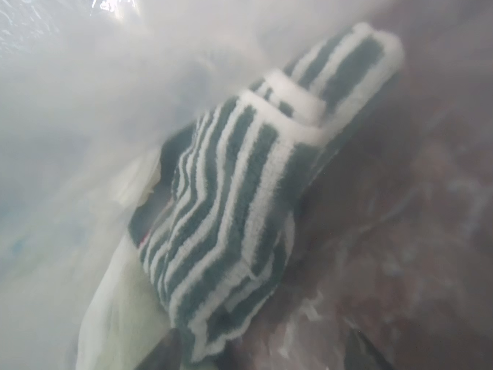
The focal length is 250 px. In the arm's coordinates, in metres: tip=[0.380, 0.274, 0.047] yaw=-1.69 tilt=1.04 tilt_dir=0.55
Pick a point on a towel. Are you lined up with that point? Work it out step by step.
Towel: pixel (213, 222)
Spot straight below the gripper: (323, 325)
Error right in the picture ≈ -0.026 m
Error up in the picture ≈ 0.045 m
Picture right, in the arm's axes = (cos(yaw), sin(yaw)) = (cos(-1.69), sin(-1.69)) = (-0.119, -0.993)
Picture up, in the arm's axes = (-sin(yaw), cos(yaw)) = (0.993, -0.119)
Move = error right × picture right + error up × picture up = -0.026 × (-0.119, -0.993) + 0.045 × (0.993, -0.119) = (0.048, 0.020) m
Goal = tip + move = (0.380, 0.274) + (0.048, 0.020) = (0.428, 0.294) m
Length of the move = √(0.048² + 0.020²) = 0.052 m
Lined up (within 0.02 m)? 0.052 ≥ 0.02, so no
